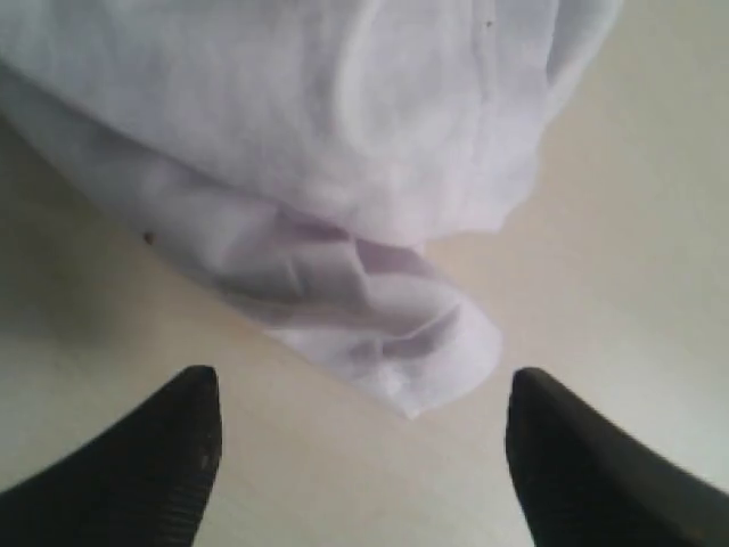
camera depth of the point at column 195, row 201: 0.117 metres
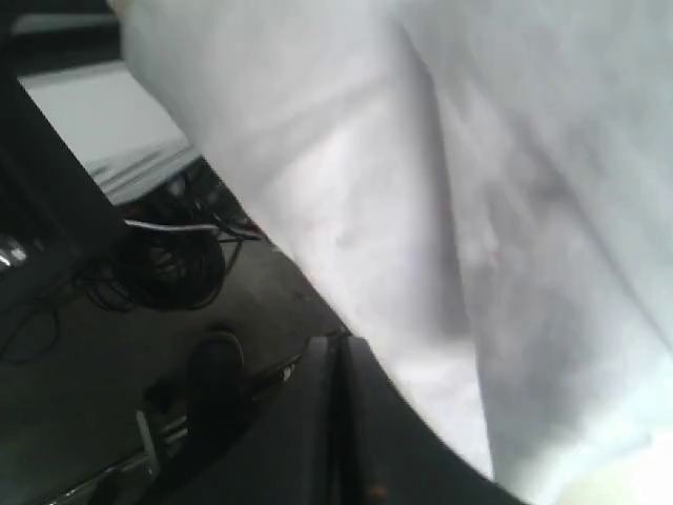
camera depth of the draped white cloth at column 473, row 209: 0.145 metres
